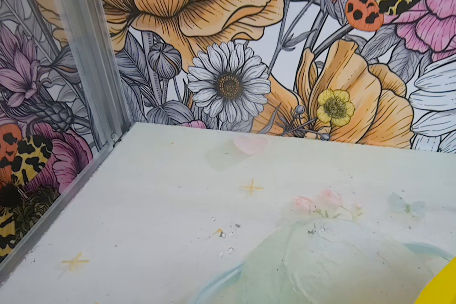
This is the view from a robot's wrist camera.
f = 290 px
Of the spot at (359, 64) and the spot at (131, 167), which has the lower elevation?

It's the spot at (131, 167).

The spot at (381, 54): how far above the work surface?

It's 11.9 cm up.

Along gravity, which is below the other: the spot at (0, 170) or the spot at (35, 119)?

It's the spot at (0, 170).

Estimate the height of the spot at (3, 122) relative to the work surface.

Its height is 8.0 cm.

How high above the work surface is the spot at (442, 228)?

Its height is 0.0 cm.

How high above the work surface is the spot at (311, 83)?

It's 7.3 cm up.

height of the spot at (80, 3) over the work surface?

Its height is 15.6 cm.

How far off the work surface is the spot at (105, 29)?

Its height is 12.3 cm.

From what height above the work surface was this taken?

It's 24.5 cm up.

